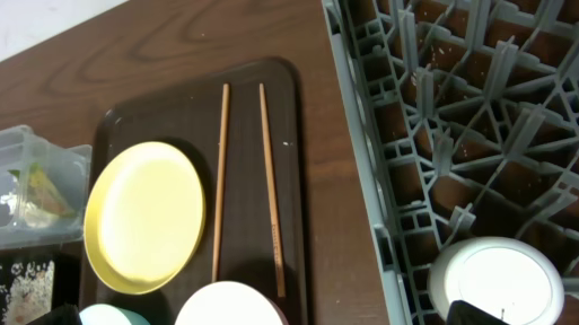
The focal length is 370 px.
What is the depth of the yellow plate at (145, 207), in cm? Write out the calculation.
Physical size ≈ 18.5 cm
Opposite edges: (125, 293), (163, 143)
Size in the image = √((163 − 125)² + (293 − 143)²) = 155 px
Depth = focal length × physical size ÷ size in the image = 370 × 18.5 ÷ 155 = 44.2 cm
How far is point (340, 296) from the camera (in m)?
0.341
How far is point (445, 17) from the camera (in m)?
0.336
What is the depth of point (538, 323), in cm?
18.9
